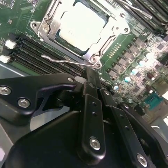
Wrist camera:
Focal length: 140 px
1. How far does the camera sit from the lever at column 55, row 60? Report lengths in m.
0.185 meters
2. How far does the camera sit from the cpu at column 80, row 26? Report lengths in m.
0.158 meters
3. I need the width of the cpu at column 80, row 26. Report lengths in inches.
1.9 inches
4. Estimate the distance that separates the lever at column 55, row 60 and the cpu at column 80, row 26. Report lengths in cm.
5.5 centimeters
